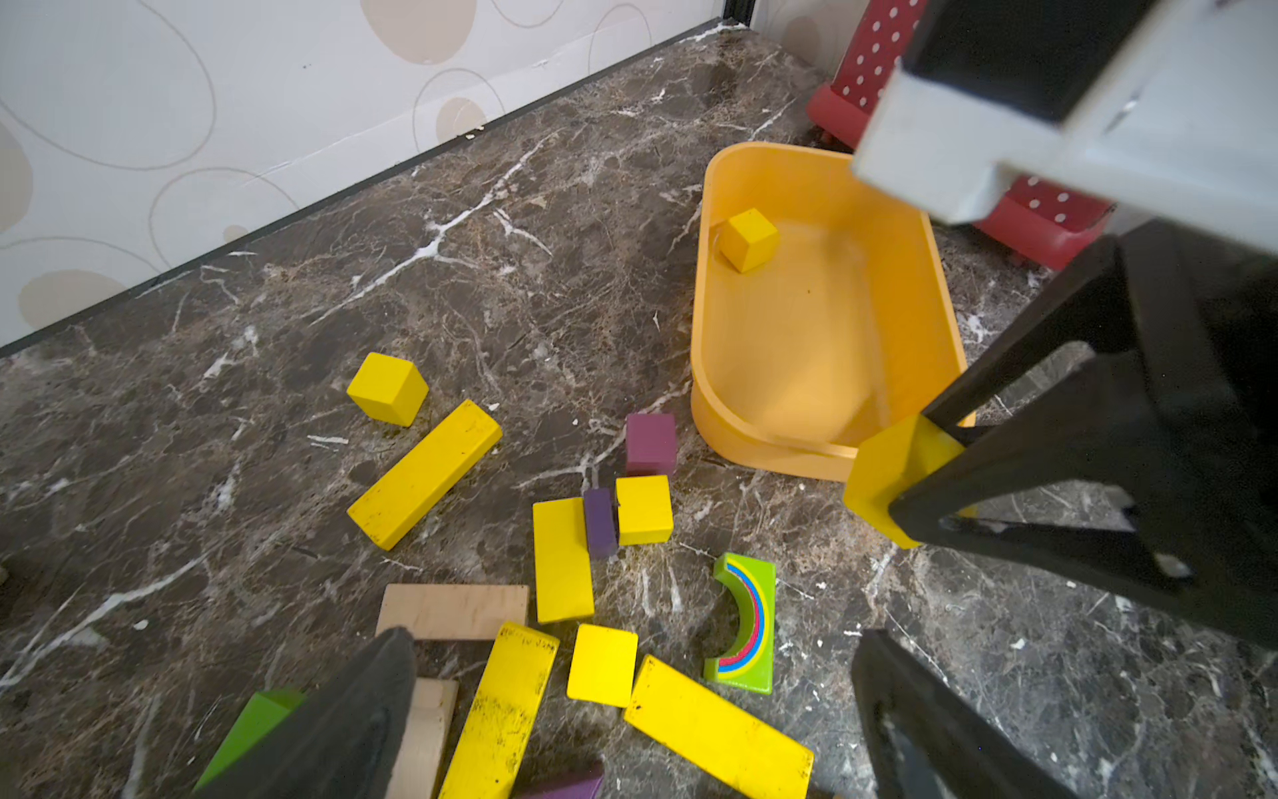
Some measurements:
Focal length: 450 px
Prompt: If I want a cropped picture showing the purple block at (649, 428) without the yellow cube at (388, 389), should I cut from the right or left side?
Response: left

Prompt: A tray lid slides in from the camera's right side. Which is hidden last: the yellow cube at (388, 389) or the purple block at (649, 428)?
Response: the yellow cube

